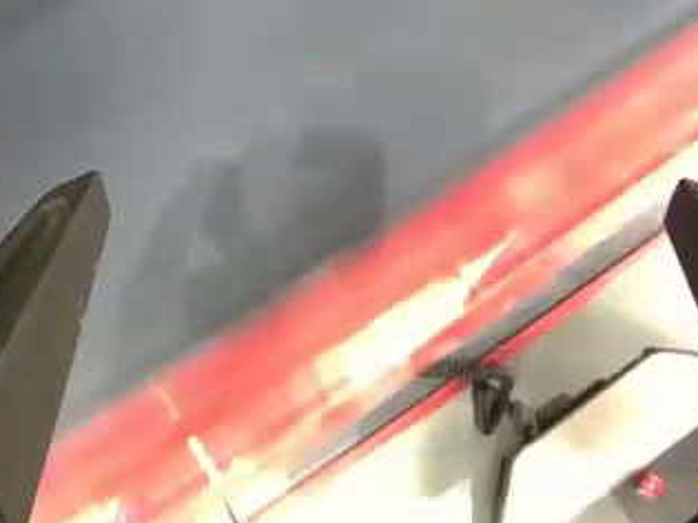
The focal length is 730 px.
| the spot at x=486, y=404 camera distance | 113.0 centimeters. |
| spatial distance the spot at x=54, y=54 to the spot at x=275, y=393 | 14.9 centimeters. |
| the spot at x=54, y=54 distance from viewpoint | 26.3 centimeters. |
